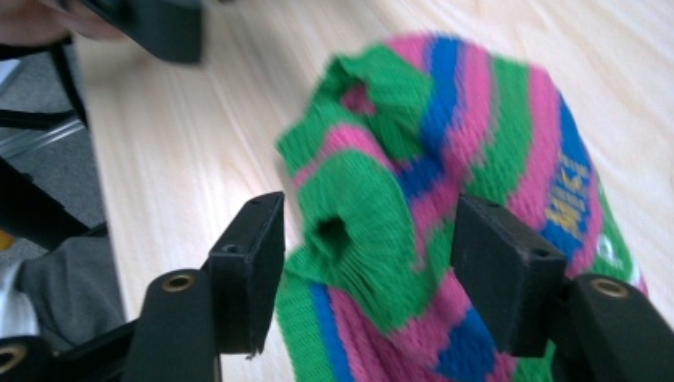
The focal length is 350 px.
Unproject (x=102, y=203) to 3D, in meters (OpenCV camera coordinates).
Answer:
(-0.686, 0.038, 1.014)

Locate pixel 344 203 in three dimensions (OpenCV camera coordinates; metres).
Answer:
(0.003, 0.005, 0.126)

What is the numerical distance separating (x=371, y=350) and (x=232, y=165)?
117 millimetres

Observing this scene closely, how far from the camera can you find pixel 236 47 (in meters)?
0.226

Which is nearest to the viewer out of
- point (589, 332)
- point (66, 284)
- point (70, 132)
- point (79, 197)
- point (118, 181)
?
point (589, 332)

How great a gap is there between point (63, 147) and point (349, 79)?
1331 mm

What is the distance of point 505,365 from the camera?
93 mm

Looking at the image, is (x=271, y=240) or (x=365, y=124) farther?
(x=365, y=124)

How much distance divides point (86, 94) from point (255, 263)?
235 millimetres

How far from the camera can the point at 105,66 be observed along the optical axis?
239 millimetres

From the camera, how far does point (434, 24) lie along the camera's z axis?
8.12 inches

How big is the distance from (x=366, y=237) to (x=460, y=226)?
3.4cm

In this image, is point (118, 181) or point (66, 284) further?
point (66, 284)

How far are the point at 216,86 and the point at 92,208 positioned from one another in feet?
3.386

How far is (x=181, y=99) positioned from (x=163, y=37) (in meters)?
0.133

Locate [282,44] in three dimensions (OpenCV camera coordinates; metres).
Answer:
(-0.034, -0.092, 0.220)

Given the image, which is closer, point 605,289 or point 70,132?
point 605,289

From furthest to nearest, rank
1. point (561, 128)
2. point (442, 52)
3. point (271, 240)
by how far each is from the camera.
point (442, 52) → point (561, 128) → point (271, 240)

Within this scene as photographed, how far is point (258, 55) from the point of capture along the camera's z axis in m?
0.220

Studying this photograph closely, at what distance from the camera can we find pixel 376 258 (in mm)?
115

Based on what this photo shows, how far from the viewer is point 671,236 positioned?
0.141 m

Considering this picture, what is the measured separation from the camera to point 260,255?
0.241ft

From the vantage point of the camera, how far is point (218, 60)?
0.734 ft
